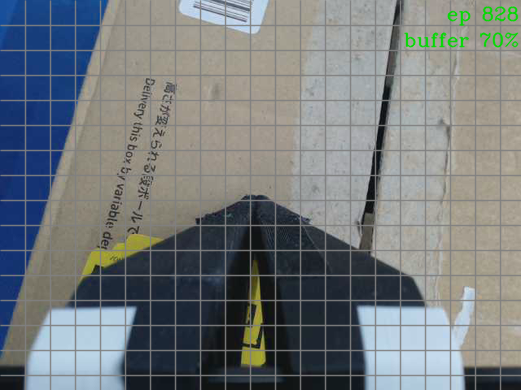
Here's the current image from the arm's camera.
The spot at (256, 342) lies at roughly 17.2 cm from the camera.
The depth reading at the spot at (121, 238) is 16.9 cm.
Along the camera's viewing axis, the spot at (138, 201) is 17.2 cm out.
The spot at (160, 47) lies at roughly 18.3 cm from the camera.
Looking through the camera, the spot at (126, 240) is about 16.8 cm away.
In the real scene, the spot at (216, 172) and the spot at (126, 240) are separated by 3.8 cm, point to point.
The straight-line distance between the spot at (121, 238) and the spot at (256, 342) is 5.6 cm.
